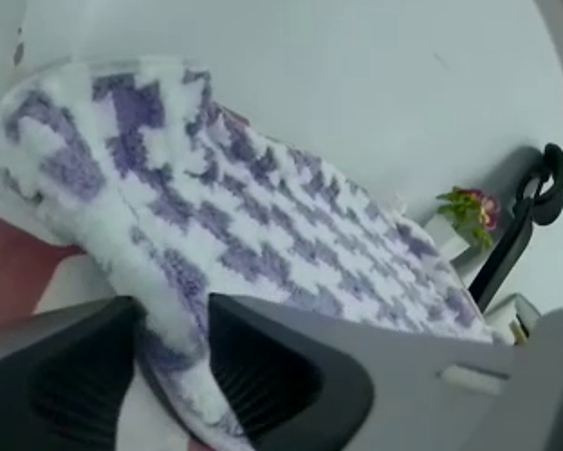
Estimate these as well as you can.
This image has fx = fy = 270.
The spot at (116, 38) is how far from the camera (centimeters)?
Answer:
31
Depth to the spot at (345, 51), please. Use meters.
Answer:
0.42
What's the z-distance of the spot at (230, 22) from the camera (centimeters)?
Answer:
35
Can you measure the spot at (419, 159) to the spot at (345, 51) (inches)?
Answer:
12
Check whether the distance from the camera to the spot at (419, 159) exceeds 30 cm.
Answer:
Yes
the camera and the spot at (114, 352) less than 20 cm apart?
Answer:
Yes
